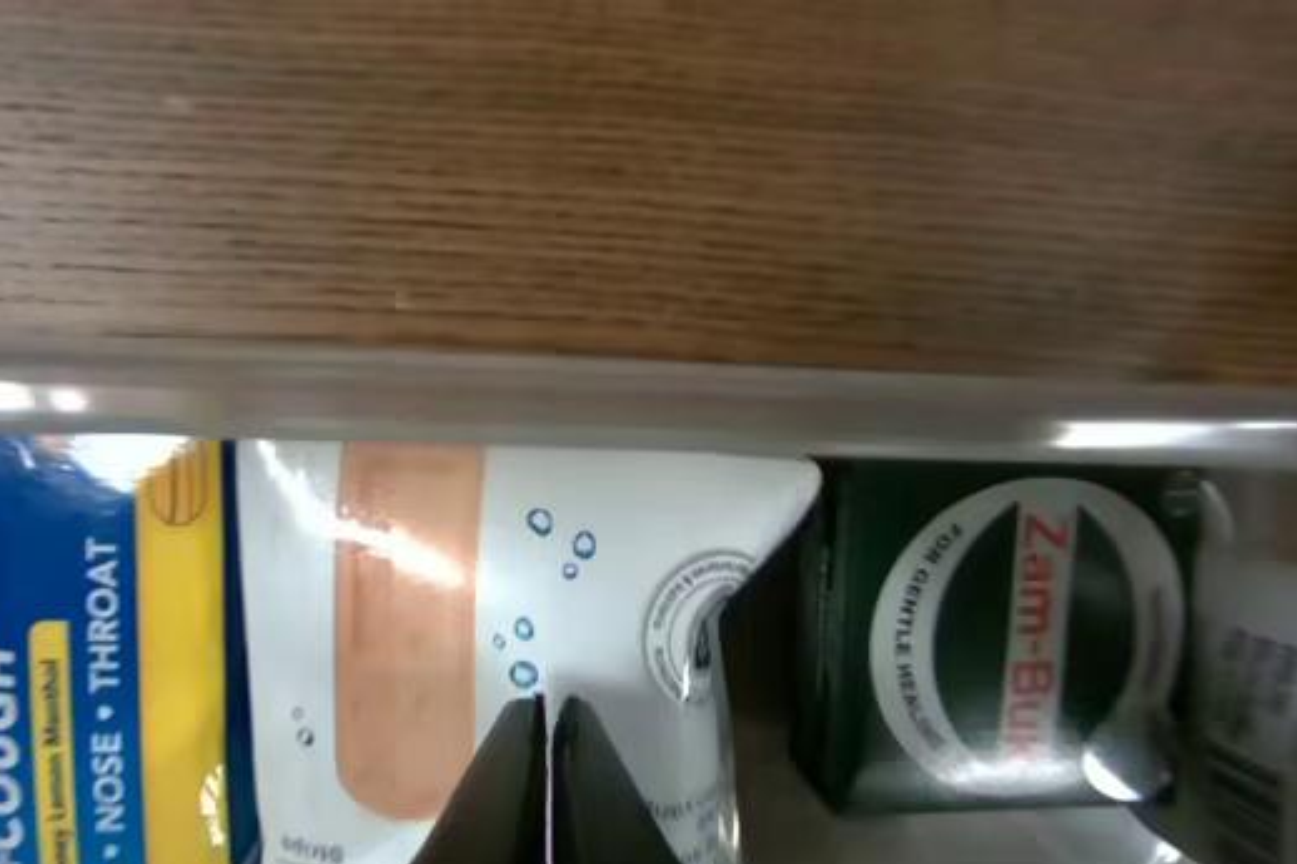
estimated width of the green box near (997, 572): 0.062 metres.
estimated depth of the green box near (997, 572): 0.130 metres.
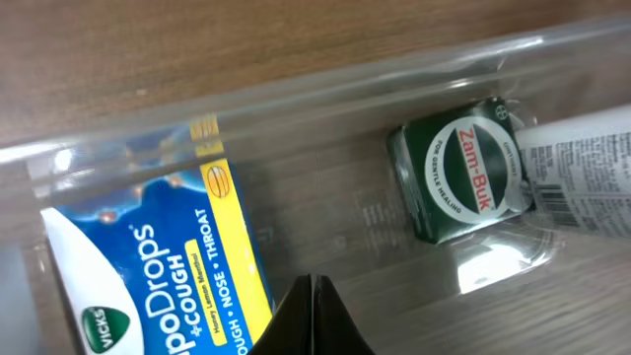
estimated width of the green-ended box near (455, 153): 0.061 metres.
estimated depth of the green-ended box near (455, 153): 0.158 metres.
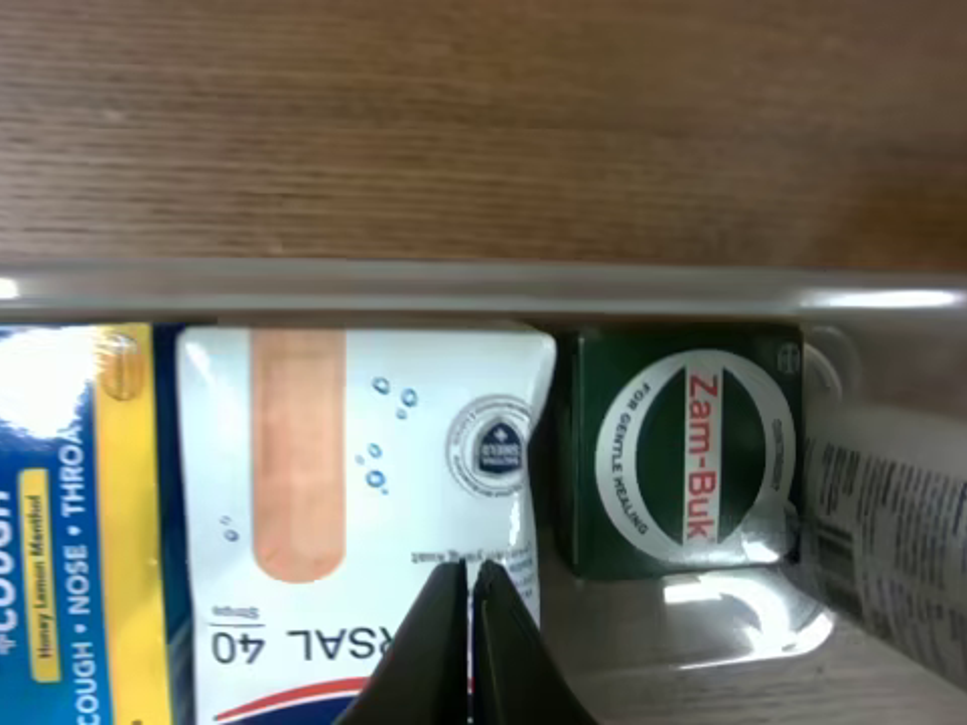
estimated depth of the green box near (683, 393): 0.162 metres.
